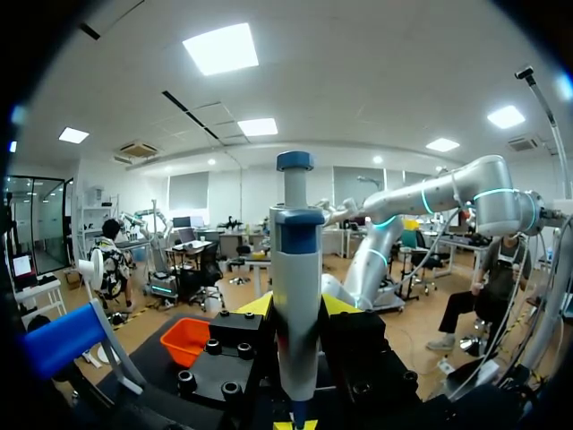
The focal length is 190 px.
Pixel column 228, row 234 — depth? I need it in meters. It's 3.87 m away.
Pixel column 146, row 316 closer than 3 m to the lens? Yes.
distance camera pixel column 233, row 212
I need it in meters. I'd estimate 5.07 m.
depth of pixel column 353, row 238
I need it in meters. Approximately 4.74 m.
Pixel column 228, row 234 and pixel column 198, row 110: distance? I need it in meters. roughly 2.56 m
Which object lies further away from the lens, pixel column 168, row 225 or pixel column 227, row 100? Pixel column 168, row 225 is further away.
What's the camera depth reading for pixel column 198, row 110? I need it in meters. About 2.03 m.
